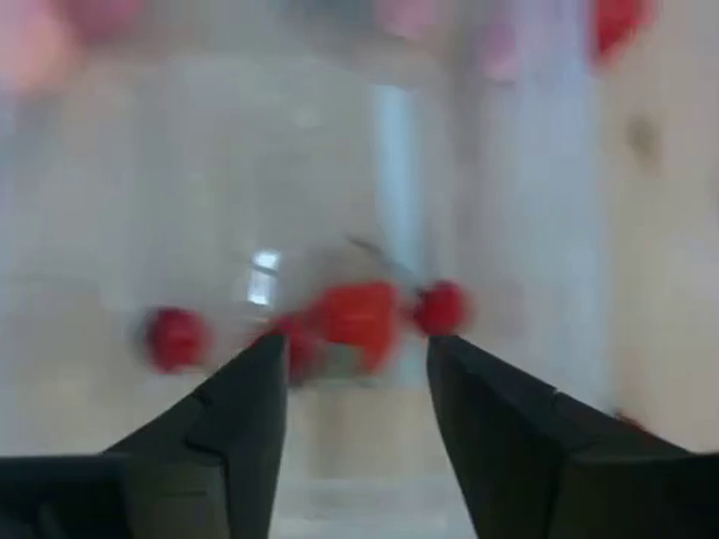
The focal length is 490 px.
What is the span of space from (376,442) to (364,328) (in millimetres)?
55

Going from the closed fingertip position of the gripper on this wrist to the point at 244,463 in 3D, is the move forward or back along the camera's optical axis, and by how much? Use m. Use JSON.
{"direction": "back", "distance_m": 0.047}

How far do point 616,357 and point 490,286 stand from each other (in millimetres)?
61

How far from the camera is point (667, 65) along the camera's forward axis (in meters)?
0.212

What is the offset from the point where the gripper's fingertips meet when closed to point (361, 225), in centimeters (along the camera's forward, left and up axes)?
(8.8, 0.2, 3.7)

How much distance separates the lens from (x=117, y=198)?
7.42 inches

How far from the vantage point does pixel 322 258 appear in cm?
19.8

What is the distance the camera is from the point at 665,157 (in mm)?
212

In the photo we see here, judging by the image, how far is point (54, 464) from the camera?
0.107 feet

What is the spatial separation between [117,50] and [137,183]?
55 millimetres

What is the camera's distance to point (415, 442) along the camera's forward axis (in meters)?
0.203

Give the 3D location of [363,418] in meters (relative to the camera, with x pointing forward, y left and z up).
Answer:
(0.201, -0.001, -0.061)

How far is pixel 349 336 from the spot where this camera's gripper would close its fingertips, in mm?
70

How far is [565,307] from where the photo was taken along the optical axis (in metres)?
0.208

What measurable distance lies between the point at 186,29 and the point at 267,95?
4.3 centimetres

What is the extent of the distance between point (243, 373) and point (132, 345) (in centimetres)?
13.1

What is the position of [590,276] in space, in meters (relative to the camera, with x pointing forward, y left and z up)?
(0.209, -0.096, -0.003)

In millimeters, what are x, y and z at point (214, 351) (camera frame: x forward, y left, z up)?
(192, 58, -33)

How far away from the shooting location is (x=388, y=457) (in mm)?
203

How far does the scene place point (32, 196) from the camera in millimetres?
185

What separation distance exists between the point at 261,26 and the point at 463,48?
0.083 metres

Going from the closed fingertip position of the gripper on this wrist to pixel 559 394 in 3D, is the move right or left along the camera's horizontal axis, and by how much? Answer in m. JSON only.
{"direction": "right", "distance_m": 0.028}
